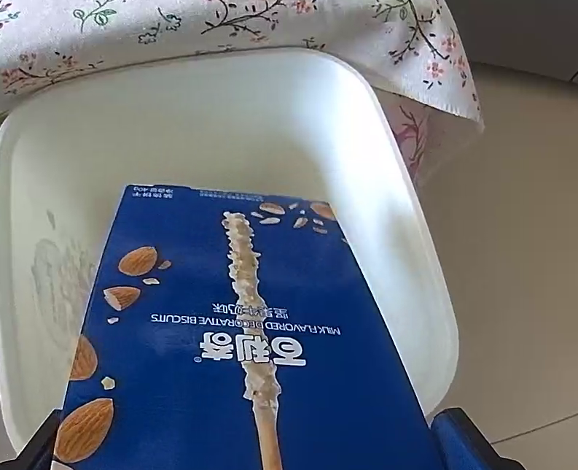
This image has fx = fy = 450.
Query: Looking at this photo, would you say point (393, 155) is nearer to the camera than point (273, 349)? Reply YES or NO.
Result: NO.
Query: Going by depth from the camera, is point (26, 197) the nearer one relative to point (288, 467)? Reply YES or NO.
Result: NO.
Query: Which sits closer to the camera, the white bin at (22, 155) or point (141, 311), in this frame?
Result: Point (141, 311).
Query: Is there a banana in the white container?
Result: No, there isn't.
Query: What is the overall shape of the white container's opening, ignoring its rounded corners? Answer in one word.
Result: Rectangular
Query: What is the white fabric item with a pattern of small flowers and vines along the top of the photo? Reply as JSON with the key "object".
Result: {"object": "floral cloth"}
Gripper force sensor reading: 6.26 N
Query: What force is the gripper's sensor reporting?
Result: 6.26 N
